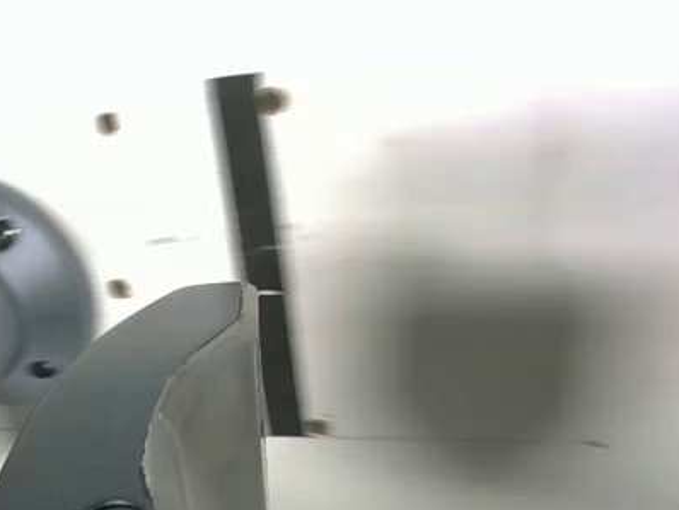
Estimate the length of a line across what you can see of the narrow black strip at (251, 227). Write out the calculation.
Real size ≈ 14.9 cm
Endpoints: (232, 77), (279, 436)
Size in the image = √((279 − 232)² + (436 − 77)²) = 362 px
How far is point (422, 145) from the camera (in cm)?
22.7
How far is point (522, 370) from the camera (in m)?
0.256
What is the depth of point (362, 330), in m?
0.263
